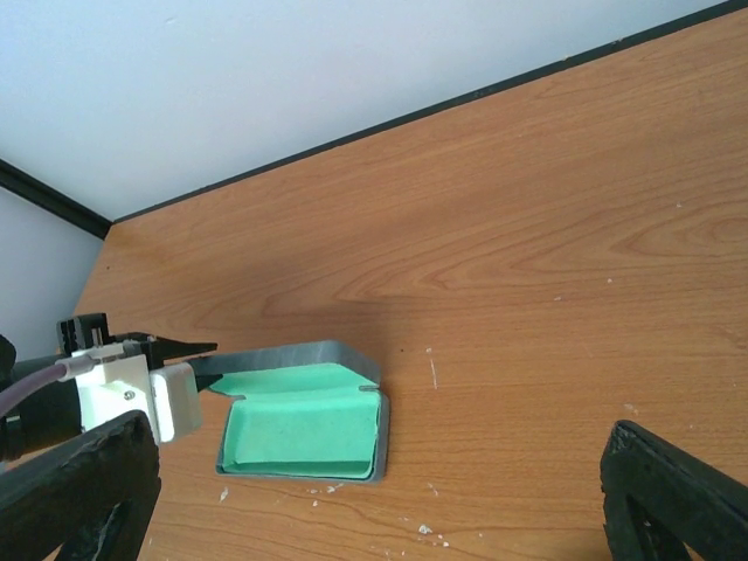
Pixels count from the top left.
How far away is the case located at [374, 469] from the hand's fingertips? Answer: about 24.9cm
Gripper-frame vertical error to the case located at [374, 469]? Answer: down: 19.6cm
